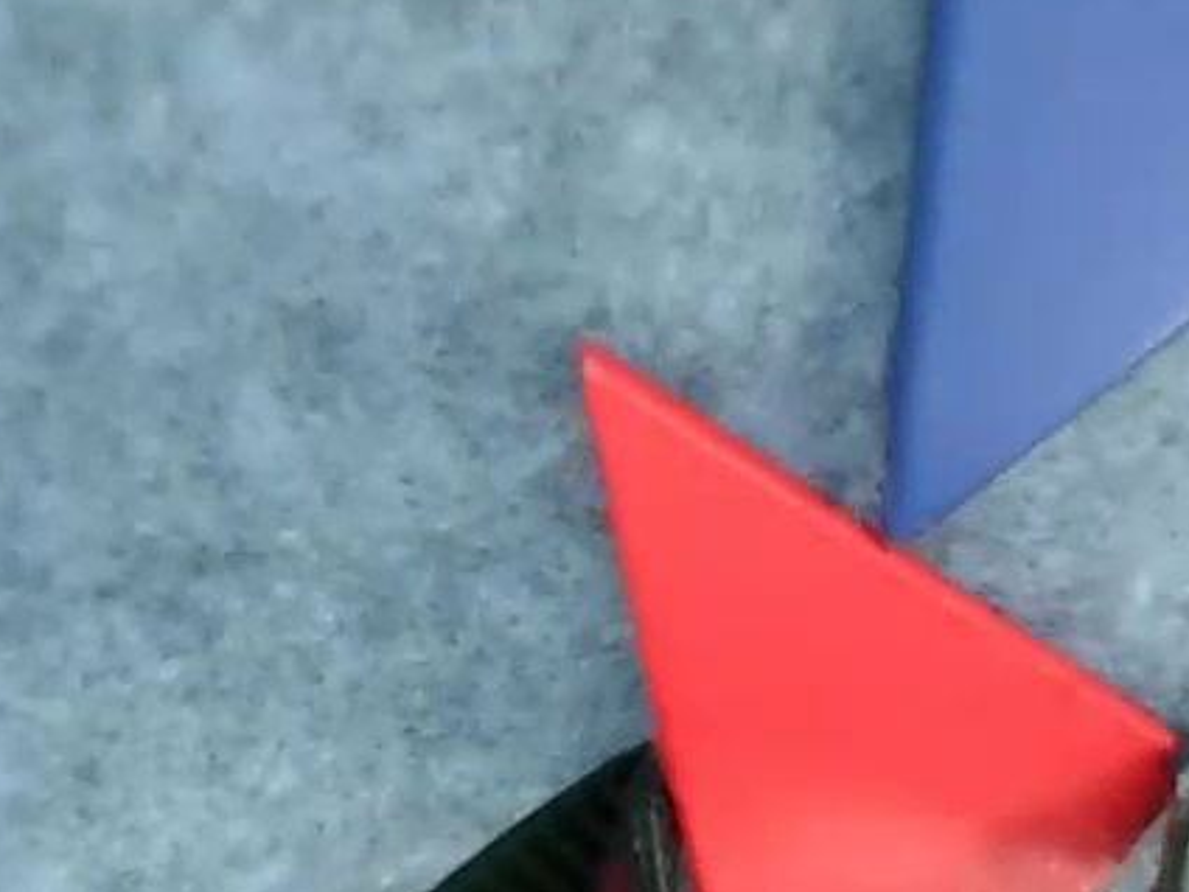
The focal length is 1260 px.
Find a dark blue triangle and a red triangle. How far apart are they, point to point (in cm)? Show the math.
Dark blue triangle: pixel (1159, 96), depth ≈ 8.4 cm
Red triangle: pixel (909, 789), depth ≈ 11.3 cm
Gap in the image plane ≈ 5.2 cm
Depth gap = 11.3 - 8.4 = 2.9 cm
Distance = sqrt(gap in the image plane^2 + depth gap^2) = sqrt(5.2^2 + 2.9^2) = 6.0 cm
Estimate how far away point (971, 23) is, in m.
0.08
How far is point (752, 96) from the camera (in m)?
0.09
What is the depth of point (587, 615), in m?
0.12
